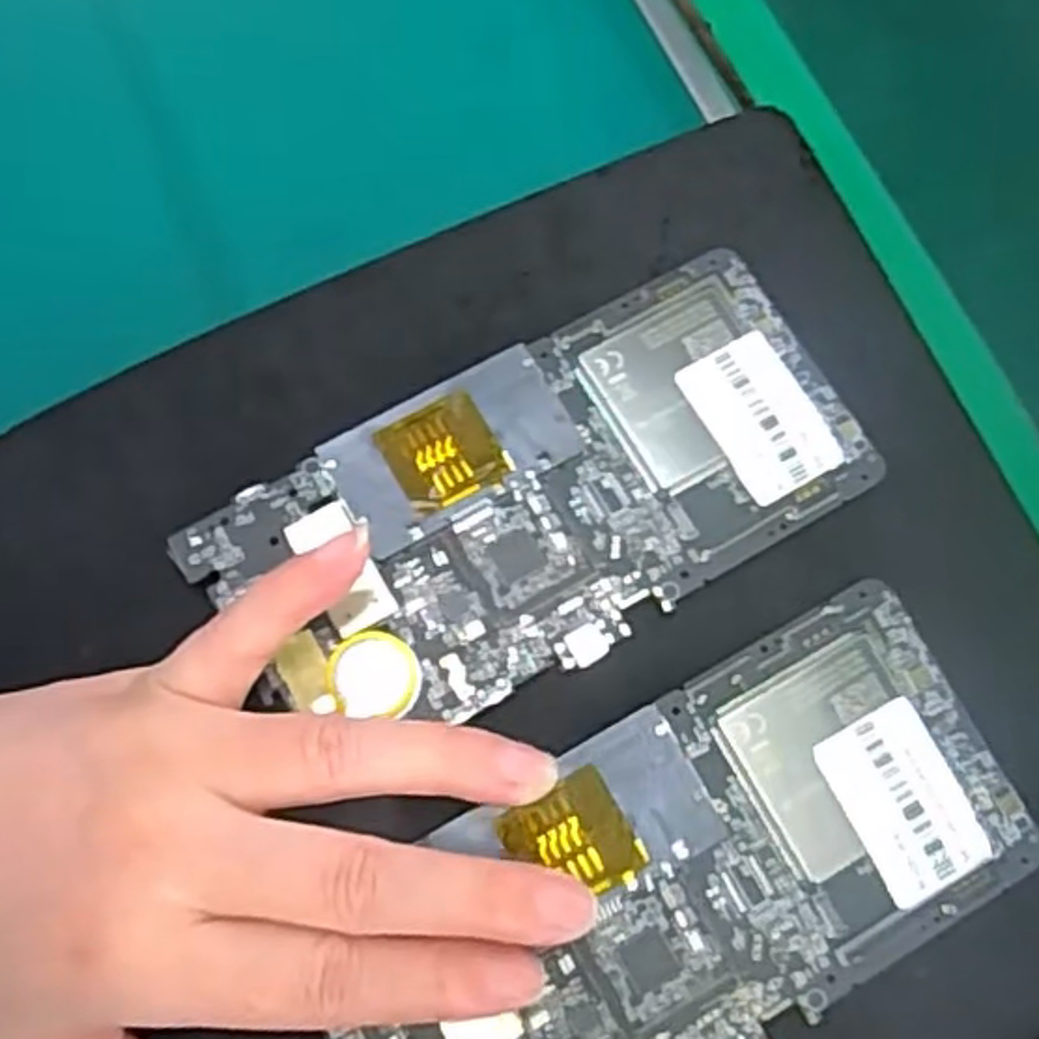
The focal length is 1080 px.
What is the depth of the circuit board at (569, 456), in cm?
25.5
